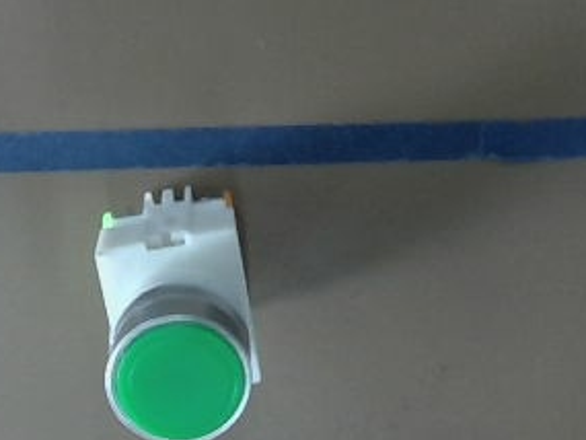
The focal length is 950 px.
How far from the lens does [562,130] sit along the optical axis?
23.0cm

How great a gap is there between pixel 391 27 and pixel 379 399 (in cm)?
9.5

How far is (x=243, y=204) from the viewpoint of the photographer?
0.229 meters

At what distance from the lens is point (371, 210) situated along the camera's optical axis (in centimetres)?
23.2

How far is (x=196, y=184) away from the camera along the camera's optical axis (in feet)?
0.740

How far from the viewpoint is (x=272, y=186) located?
22.8 centimetres

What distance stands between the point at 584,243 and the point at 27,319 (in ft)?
0.454

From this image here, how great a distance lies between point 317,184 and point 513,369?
7.1 cm

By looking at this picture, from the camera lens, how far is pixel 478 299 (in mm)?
242

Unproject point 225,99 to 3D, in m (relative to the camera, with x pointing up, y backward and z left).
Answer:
(0.028, -0.220, 0.016)

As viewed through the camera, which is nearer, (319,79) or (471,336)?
(319,79)

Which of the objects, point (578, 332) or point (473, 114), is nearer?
point (473, 114)

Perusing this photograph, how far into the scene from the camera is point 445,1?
8.57 inches

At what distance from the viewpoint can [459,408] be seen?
0.827 ft

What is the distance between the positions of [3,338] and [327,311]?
8.1 cm

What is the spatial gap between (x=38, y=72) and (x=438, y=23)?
93 mm

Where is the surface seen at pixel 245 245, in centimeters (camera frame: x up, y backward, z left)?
(-0.6, -23.2, 1.2)

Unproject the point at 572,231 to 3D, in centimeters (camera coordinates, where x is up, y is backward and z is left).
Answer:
(-0.3, -23.9, -6.8)

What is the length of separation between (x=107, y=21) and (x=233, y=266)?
0.064m

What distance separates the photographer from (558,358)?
0.250 meters
